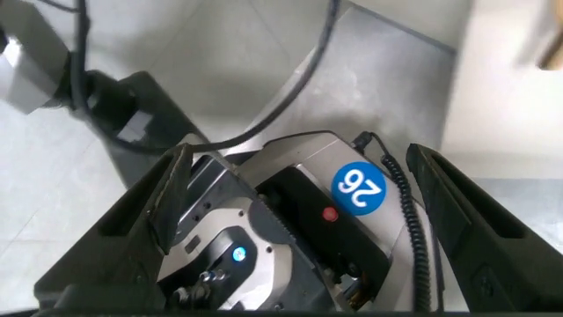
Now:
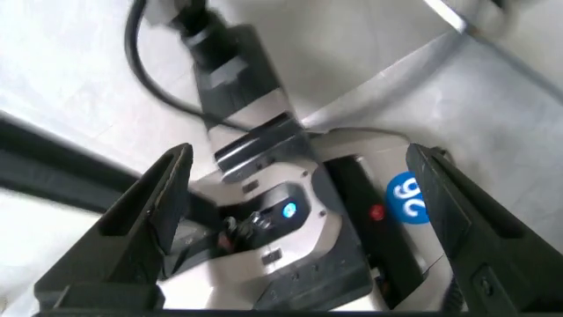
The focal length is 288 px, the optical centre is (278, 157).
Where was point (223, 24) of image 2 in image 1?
[109, 82]
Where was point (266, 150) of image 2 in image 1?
[199, 197]
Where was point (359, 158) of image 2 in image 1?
[298, 166]
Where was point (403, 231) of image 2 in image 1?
[359, 224]
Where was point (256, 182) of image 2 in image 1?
[197, 238]
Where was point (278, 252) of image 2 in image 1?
[239, 304]
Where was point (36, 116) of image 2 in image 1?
out of view
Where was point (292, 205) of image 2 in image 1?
[240, 248]
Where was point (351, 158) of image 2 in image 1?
[291, 168]
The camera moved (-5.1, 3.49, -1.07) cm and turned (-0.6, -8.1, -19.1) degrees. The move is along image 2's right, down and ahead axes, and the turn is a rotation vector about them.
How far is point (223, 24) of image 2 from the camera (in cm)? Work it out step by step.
Match in image 1: (109, 82)
Lens distortion: small
With the camera's turn undone = (109, 82) rotated by (0.6, 8.1, 19.1) degrees = (190, 42)
Shift in x = 190 - 223 = -33 px
Pixels from centre = 190 - 278 = -88 px
Depth = (focal length * move right - pixels from centre * move ahead) / shift = (288 * (-5.1) - (-88) * (-1.07)) / (-33) = (-1468.8 - 94.16) / (-33) = -1562.96 / (-33) = 47.4 cm
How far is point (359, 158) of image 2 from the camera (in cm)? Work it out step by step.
Match in image 1: (298, 166)
Lens distortion: small
With the camera's turn undone = (298, 166) rotated by (0.6, 8.1, 19.1) degrees = (335, 176)
Shift in x = 335 - 359 = -24 px
Pixels from centre = 335 - 278 = 57 px
Depth = (focal length * move right - pixels from centre * move ahead) / shift = (288 * (-5.1) - 57 * (-1.07)) / (-24) = (-1468.8 - (-60.99)) / (-24) = -1407.81 / (-24) = 58.7 cm
